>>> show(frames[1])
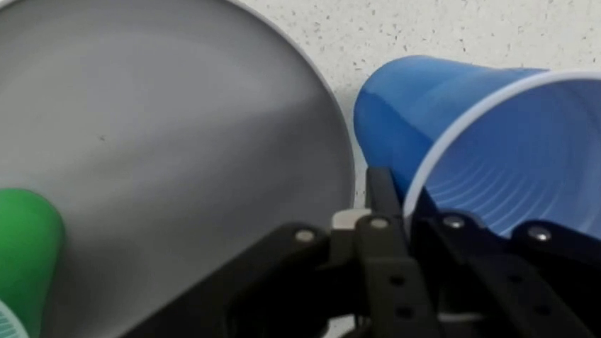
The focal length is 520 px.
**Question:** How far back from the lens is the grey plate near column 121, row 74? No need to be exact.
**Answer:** 0.30 m

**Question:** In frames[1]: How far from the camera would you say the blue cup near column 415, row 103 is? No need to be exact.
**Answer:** 0.18 m

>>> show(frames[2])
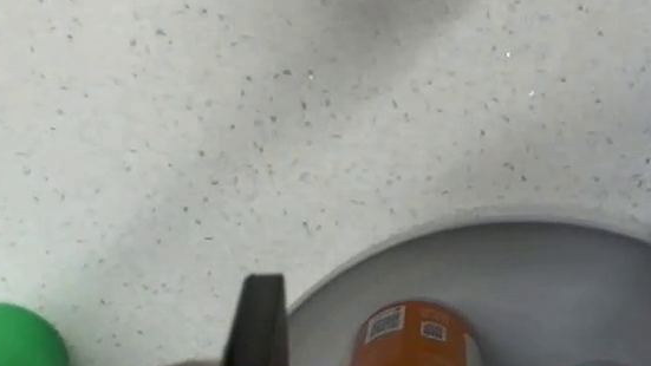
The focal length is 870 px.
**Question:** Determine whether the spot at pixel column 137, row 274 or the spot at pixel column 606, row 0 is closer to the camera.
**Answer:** the spot at pixel column 606, row 0

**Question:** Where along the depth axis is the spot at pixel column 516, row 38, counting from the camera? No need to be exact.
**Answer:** 0.33 m

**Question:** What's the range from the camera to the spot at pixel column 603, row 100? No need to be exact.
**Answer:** 0.33 m

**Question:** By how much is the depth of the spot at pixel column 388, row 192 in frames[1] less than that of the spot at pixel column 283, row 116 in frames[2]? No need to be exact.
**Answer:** 0.20 m

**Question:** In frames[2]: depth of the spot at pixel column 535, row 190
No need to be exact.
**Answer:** 0.35 m

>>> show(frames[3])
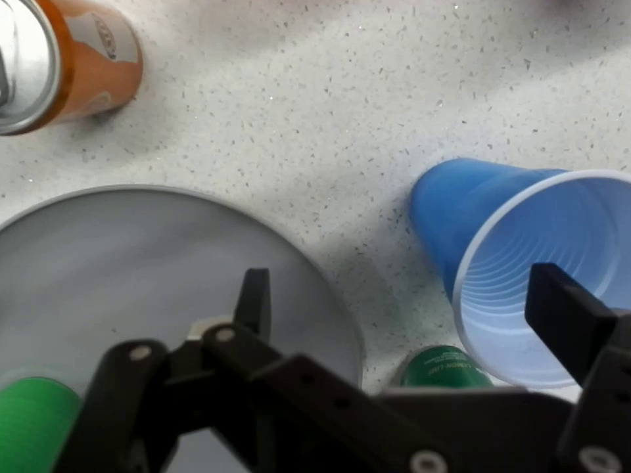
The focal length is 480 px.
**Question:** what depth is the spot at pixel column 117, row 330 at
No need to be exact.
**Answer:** 0.30 m

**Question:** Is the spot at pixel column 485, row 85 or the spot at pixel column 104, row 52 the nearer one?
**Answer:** the spot at pixel column 104, row 52

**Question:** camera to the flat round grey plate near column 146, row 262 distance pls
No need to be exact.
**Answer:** 0.29 m

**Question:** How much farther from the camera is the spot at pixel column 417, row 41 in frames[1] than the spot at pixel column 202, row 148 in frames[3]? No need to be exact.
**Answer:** 0.05 m

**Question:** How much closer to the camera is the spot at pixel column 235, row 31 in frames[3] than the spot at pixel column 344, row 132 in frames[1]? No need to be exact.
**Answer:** 0.08 m

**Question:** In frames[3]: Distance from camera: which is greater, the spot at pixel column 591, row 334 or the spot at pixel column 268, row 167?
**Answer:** the spot at pixel column 268, row 167

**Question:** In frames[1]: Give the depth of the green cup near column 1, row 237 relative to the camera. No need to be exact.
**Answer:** 0.25 m

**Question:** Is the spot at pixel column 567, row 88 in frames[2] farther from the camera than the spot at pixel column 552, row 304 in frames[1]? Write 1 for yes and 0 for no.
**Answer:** 1

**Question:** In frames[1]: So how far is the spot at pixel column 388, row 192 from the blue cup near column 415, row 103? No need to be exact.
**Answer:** 0.04 m

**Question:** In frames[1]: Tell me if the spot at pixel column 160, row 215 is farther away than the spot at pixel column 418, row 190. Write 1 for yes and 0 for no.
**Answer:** 1

